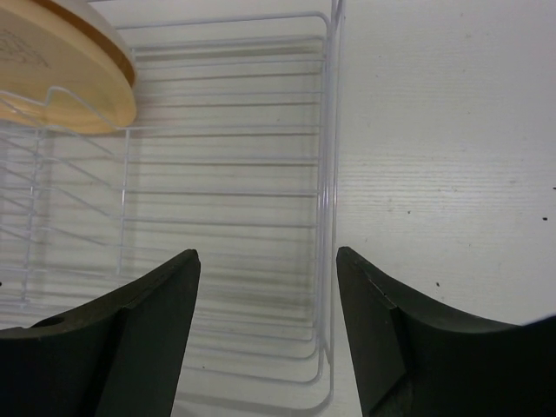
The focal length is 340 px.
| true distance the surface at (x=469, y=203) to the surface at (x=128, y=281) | 34 centimeters |
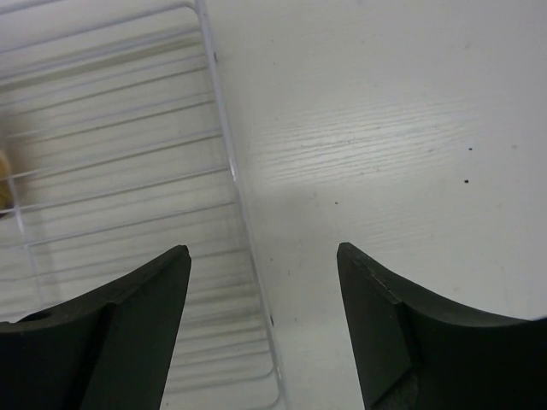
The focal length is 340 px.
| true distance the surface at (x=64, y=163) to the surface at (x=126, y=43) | 12 centimeters |
